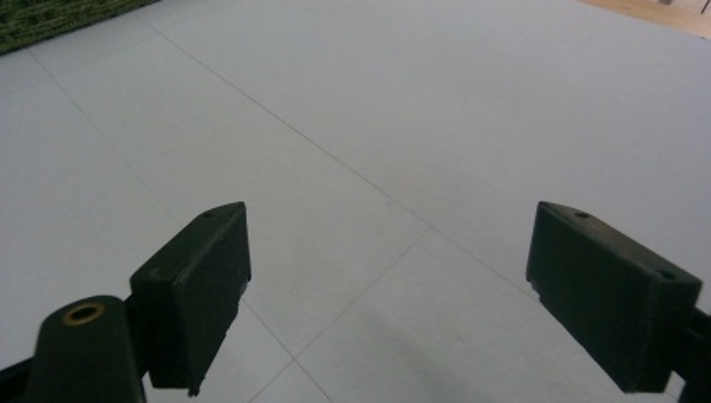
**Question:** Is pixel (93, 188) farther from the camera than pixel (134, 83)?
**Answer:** no

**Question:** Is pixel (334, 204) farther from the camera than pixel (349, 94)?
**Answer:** no

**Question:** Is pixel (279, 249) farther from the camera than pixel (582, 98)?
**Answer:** no

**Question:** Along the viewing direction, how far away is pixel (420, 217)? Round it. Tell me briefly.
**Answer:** Depth: 20 centimeters.

